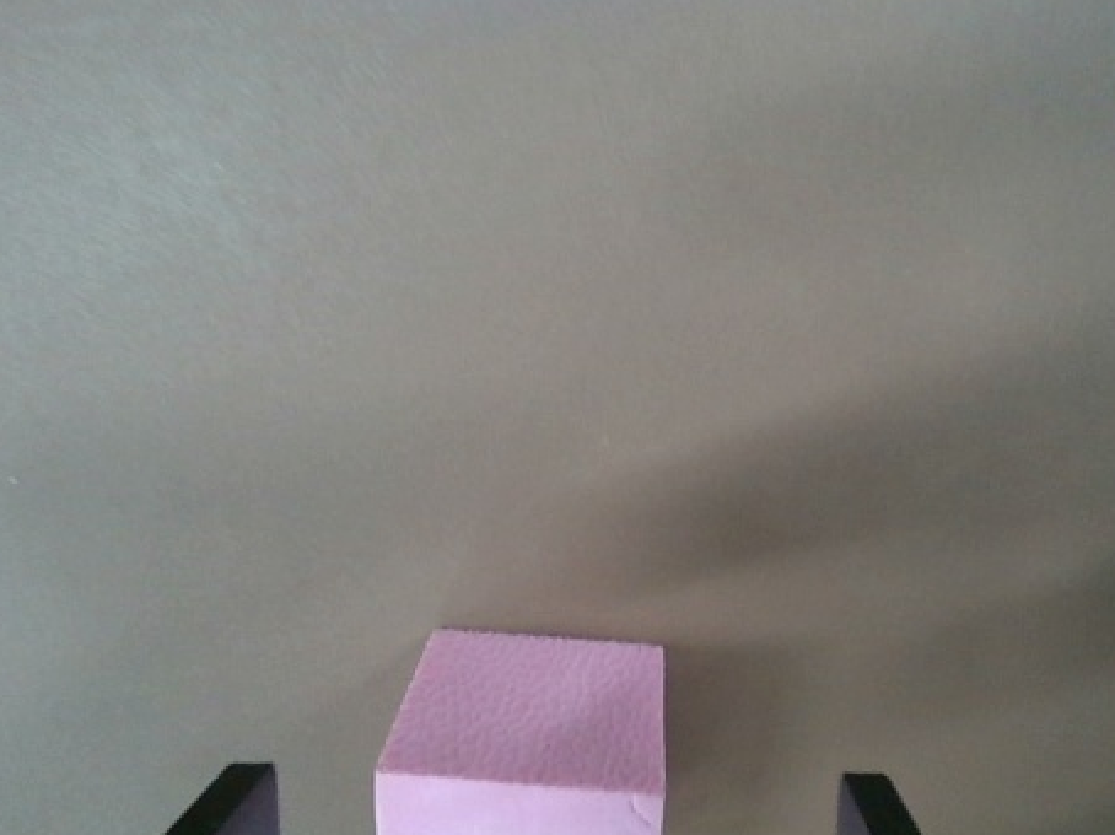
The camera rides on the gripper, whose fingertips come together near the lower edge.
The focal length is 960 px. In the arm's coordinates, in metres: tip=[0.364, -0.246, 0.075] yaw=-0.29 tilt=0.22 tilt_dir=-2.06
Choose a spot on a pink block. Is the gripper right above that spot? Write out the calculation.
Pink block: at (521, 769)
Where the gripper would land: (592, 604)
Offset right in the image ~ -0.012 m
Offset up in the image ~ -0.014 m
Image right, in the arm's axes = (cos(yaw), sin(yaw)) = (cos(-0.29), sin(-0.29)) = (0.958, -0.286)
Image up, in the arm's axes = (-sin(yaw), cos(yaw)) = (0.286, 0.958)
Move = offset right * image right + offset up * image up = -0.012 * (0.958, -0.286) + (-0.014) * (0.286, 0.958) = (-0.015, -0.010) m
Target = tip + move = (0.364, -0.246) + (-0.015, -0.010) = (0.349, -0.256) m
Distance to move = sqrt((-0.015)**2 + (-0.010)**2) = 0.018 m
Lined up (within 0.02 m)? 0.018 < 0.02, so yes
